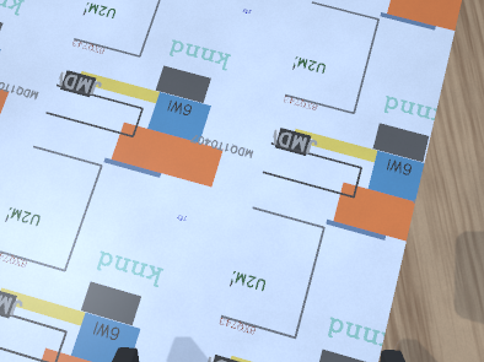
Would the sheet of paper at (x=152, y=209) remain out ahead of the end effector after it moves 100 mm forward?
nope
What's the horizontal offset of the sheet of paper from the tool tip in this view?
left 43 mm
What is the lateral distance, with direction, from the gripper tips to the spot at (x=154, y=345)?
left 41 mm
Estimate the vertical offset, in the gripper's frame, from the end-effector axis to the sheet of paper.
up 35 mm
